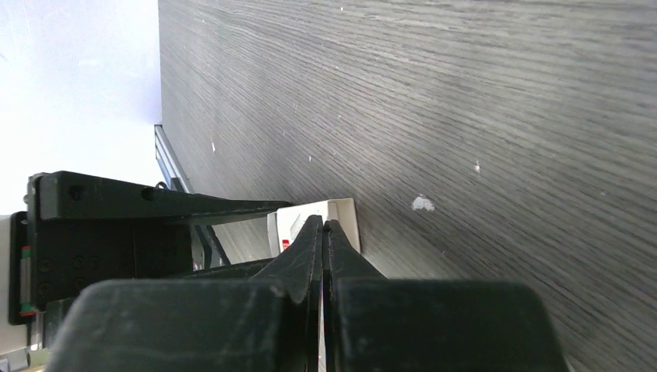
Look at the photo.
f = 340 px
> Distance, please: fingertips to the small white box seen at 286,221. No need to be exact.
That's about 5 cm.
